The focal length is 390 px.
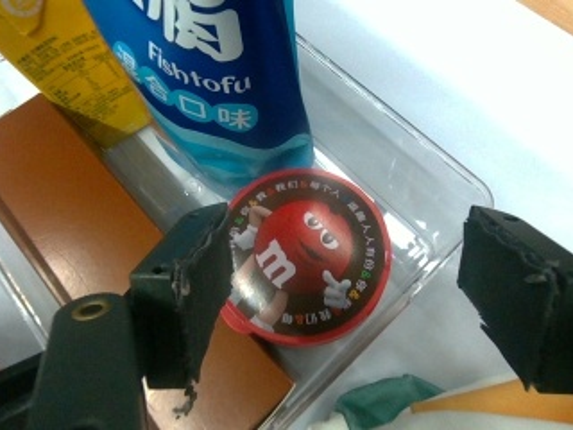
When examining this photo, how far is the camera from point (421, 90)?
0.251m

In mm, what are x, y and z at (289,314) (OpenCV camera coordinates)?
(1, 35, 137)

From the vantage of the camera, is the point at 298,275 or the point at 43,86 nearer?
the point at 298,275

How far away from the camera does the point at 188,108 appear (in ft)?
0.444

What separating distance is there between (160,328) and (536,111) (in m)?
0.262

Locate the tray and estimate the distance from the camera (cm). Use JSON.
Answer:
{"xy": [428, 180], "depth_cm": 22.9}

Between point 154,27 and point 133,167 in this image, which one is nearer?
point 154,27

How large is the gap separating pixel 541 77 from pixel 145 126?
10.26 inches

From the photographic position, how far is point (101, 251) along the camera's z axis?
0.164m

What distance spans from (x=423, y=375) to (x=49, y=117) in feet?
0.729

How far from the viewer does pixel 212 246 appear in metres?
0.084

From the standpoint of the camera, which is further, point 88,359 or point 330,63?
point 330,63

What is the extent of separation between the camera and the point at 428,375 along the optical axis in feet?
0.630

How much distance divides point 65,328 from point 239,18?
7.9 cm

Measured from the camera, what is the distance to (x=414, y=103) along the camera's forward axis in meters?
0.248

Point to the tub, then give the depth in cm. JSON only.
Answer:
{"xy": [308, 260], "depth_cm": 14.2}

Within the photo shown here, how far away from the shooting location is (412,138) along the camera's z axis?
240 millimetres

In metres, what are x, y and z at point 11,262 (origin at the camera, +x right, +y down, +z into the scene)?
(-0.156, 0.027, 0.229)

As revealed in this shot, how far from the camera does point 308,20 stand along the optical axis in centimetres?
27.9
